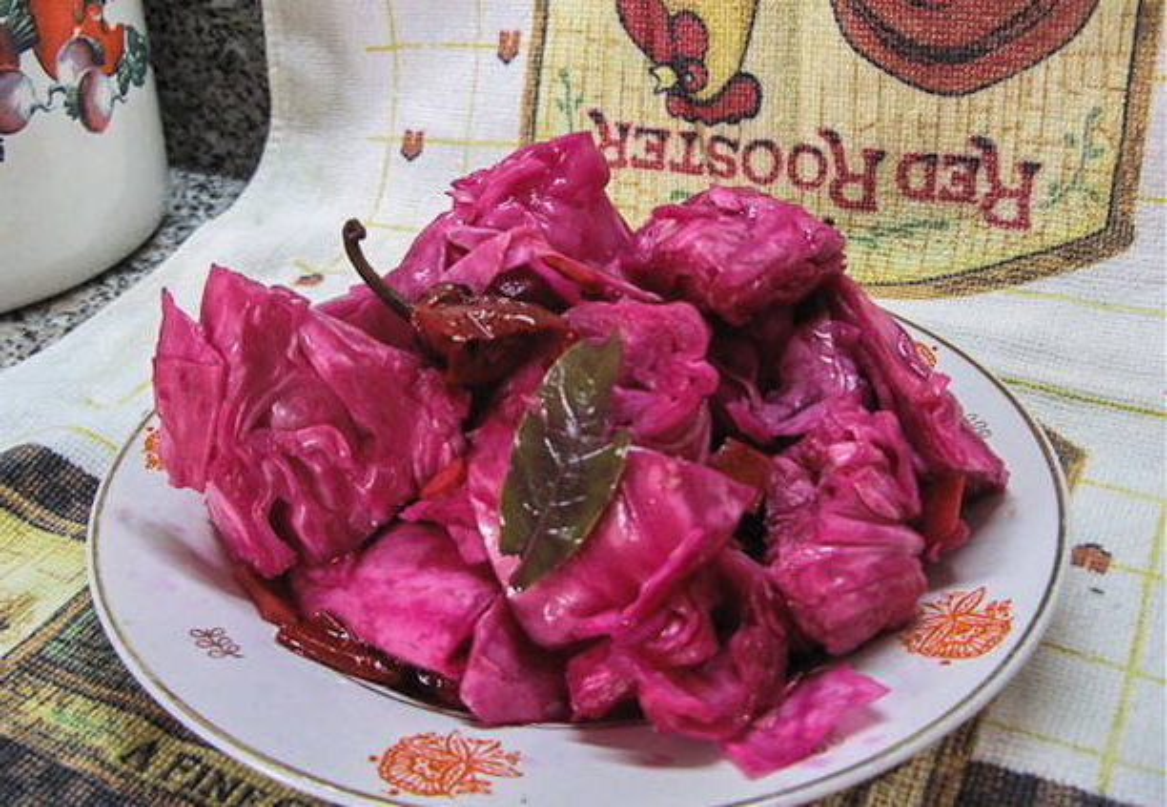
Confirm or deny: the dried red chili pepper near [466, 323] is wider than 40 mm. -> No.
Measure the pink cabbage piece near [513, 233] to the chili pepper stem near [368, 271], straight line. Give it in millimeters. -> 34 mm.
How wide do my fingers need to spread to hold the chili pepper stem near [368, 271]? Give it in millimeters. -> 3 mm.
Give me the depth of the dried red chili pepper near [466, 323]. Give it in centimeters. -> 41.4 cm.
